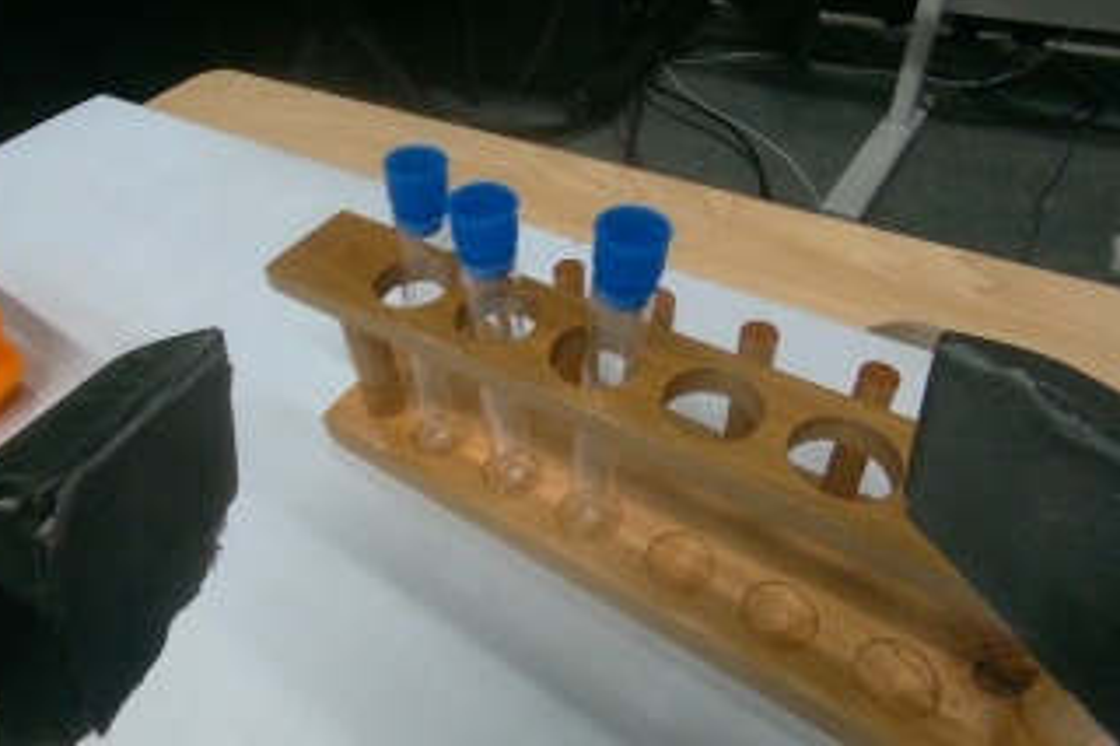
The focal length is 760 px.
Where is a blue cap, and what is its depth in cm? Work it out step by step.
Location: (635, 229)
Edges: (628, 310), (634, 209)
Apparent size = √((634 - 628)² + (310 - 209)²) = 101 px
True size ≈ 2.2 cm
Depth = focal length · true size / apparent size = 760 · 2.2 / 101 = 16.6 cm
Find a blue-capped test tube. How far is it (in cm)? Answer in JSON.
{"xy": [484, 201], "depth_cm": 17.3}
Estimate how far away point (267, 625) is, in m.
0.237
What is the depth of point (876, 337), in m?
0.300
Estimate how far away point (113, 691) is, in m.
0.066
